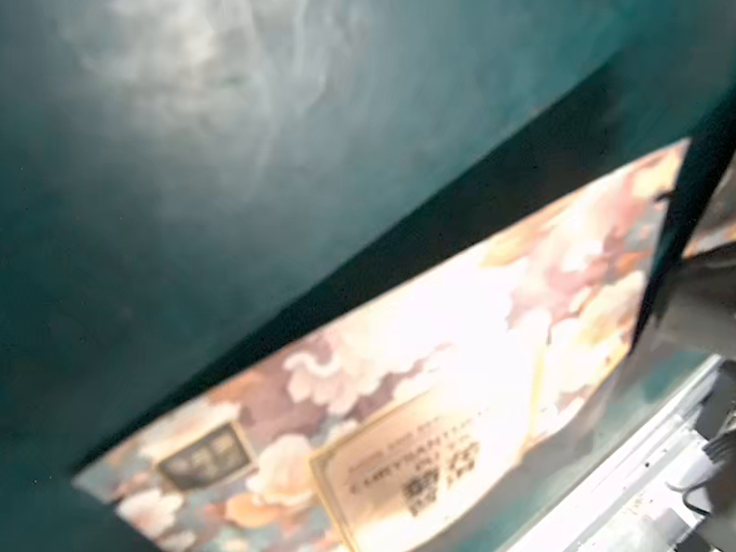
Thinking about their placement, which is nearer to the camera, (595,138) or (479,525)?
(595,138)

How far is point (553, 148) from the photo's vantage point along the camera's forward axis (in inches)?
3.33

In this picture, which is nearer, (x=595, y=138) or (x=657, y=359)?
(x=595, y=138)

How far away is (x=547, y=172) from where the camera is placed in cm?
8.7

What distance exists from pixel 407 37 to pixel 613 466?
21.2cm

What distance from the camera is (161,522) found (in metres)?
0.08

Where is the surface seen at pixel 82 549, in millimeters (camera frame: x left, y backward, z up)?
(34, -74, -30)

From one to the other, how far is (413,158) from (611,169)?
4.4cm

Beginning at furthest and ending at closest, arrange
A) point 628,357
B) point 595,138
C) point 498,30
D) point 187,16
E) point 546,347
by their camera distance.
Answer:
1. point 628,357
2. point 546,347
3. point 595,138
4. point 498,30
5. point 187,16

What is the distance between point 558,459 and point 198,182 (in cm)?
14.8

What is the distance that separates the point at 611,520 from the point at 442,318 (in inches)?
9.71

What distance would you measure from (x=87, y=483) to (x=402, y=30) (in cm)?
5.5

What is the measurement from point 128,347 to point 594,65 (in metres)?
0.06

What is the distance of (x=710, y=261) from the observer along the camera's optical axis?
0.13 m

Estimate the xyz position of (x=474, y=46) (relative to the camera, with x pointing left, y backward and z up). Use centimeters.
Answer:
(-1.1, -6.5, 2.2)

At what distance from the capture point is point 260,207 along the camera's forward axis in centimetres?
6.0

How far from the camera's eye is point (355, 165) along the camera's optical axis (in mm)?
64

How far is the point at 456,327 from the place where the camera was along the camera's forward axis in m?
0.10

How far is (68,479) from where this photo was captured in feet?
0.21

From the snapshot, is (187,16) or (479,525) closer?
(187,16)

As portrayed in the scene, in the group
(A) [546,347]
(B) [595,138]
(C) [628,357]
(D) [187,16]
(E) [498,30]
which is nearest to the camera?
(D) [187,16]

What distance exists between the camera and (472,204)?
0.08 metres

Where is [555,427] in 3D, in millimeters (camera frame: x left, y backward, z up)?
(-45, -154, -34)
